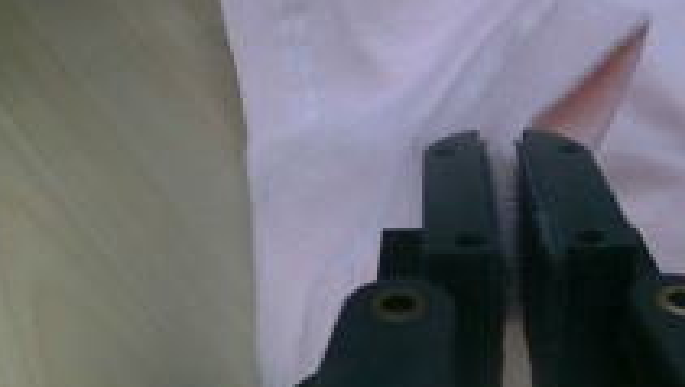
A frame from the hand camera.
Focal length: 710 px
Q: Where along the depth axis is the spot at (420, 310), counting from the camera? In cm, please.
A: Around 7.0 centimeters.
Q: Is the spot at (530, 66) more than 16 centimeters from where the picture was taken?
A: No.
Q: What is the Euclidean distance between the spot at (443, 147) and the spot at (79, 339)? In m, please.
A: Around 0.122 meters.
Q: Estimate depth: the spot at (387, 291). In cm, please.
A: Around 7.3 centimeters.
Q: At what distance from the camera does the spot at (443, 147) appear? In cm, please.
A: Around 9.8 centimeters.
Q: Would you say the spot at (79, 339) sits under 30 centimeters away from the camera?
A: Yes.
